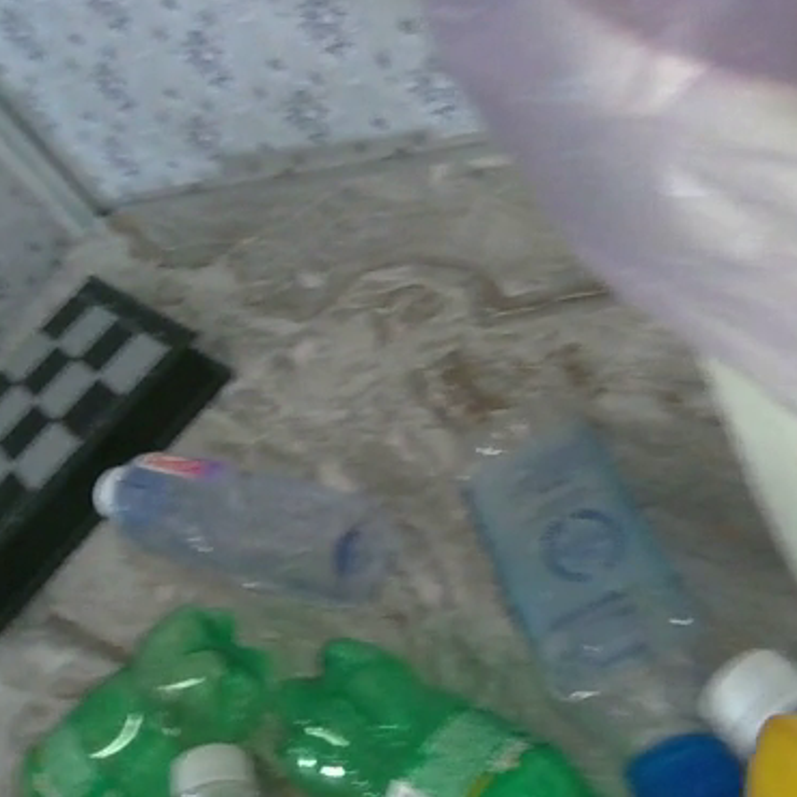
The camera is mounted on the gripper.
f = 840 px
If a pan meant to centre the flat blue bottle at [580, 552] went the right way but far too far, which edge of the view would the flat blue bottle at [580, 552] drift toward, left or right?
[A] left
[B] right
A
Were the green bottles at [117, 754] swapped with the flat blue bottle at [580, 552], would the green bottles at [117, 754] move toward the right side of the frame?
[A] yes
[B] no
A
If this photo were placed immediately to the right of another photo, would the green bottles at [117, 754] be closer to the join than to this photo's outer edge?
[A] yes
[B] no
A
